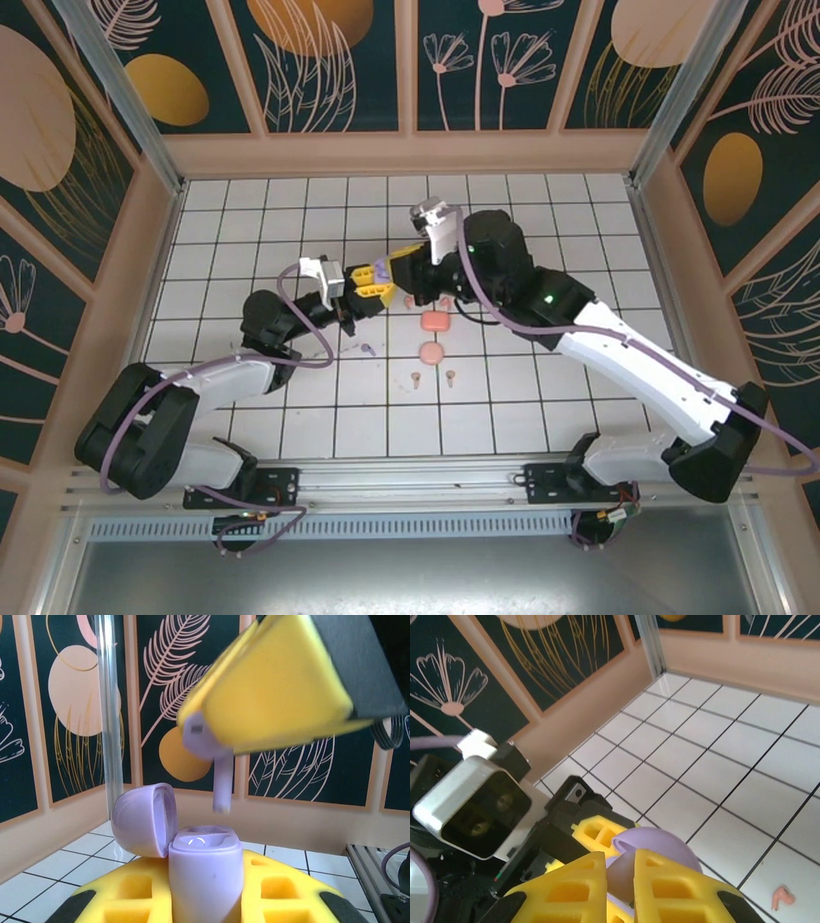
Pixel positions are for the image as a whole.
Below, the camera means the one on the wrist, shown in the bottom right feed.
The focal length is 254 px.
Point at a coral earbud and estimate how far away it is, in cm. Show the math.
Position in the image: (779, 897)
Endpoints: (771, 901), (791, 892)
Size in pixels = sqrt((791 - 771)^2 + (901 - 892)^2) = 22 px
True size: about 2.9 cm
Depth = focal length * true size / size in pixels = 254 * 2.9 / 22 = 33.5 cm
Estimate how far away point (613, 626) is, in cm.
69.3
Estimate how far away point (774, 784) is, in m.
0.44
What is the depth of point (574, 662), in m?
0.67
